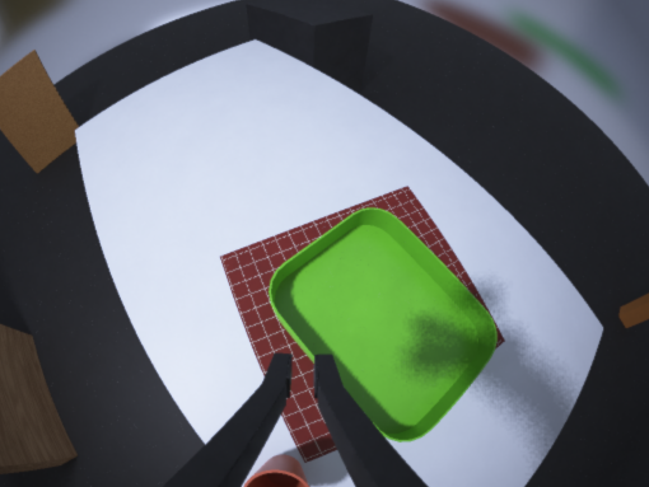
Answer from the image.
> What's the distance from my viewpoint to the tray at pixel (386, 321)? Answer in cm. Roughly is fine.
38 cm
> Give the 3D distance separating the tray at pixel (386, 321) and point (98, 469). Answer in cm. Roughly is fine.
148 cm
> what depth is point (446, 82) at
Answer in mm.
2120 mm
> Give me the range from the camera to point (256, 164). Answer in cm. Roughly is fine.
49 cm
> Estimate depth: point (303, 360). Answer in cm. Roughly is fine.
35 cm
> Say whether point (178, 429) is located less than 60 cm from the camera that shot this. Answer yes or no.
no
